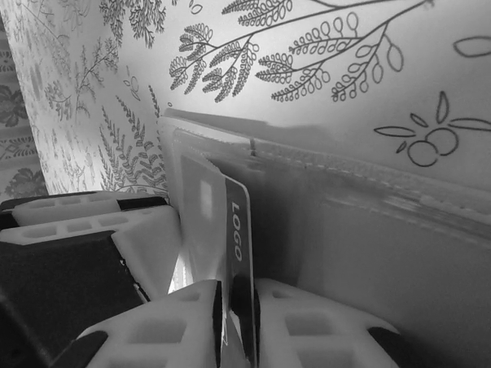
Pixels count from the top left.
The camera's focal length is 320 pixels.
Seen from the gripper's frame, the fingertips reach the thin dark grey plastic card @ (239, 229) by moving 0.1 cm right, 2.1 cm up and 0.3 cm forward.
